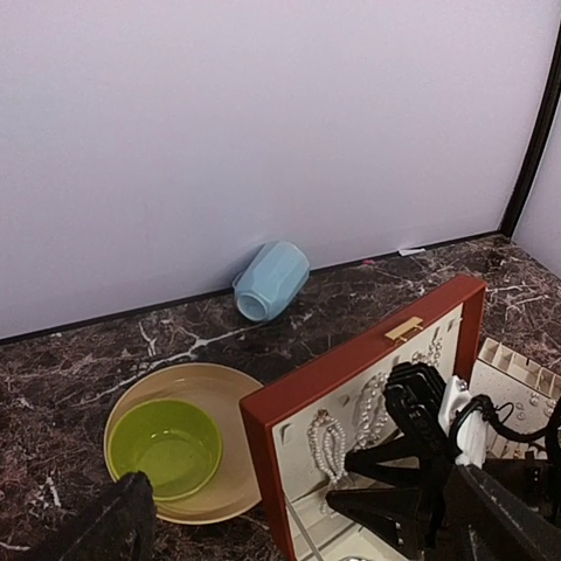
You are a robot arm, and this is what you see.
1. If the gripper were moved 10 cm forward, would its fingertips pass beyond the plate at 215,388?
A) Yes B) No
B) No
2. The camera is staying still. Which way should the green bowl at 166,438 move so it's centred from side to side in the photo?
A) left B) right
B) right
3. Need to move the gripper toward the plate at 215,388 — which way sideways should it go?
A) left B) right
A) left
